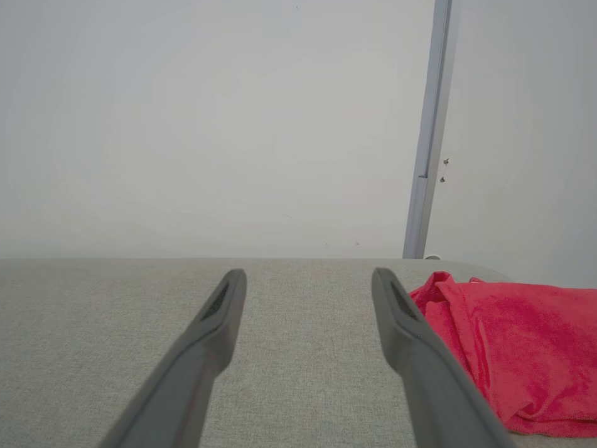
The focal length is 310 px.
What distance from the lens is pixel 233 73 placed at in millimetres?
540

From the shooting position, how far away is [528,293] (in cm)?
29.2

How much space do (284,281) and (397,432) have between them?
0.722 feet

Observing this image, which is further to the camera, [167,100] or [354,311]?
[167,100]

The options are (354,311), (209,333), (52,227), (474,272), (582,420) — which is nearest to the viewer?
(209,333)

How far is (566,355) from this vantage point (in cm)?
25.5

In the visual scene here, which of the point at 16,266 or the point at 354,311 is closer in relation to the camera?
the point at 354,311

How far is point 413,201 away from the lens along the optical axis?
2.127 ft

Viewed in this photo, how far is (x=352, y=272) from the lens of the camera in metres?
0.44

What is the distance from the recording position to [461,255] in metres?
0.72

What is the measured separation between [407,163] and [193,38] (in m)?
0.45

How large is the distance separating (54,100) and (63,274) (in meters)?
0.34

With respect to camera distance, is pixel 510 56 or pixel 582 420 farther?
pixel 510 56

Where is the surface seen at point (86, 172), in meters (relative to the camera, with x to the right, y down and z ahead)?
(-0.420, -0.102, 0.608)

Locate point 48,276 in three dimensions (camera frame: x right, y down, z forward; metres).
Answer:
(-0.355, 0.074, 0.433)

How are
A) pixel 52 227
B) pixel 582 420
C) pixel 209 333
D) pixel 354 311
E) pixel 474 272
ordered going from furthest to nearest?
1. pixel 52 227
2. pixel 474 272
3. pixel 354 311
4. pixel 582 420
5. pixel 209 333

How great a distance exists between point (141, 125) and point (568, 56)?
827 mm

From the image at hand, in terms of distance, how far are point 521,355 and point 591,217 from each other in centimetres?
66.4

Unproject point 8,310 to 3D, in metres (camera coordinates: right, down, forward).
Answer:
(-0.343, 0.102, 0.355)

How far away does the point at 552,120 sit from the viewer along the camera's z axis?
61.5 centimetres

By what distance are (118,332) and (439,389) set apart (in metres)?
0.34

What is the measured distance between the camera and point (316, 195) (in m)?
0.63

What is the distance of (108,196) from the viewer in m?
0.63
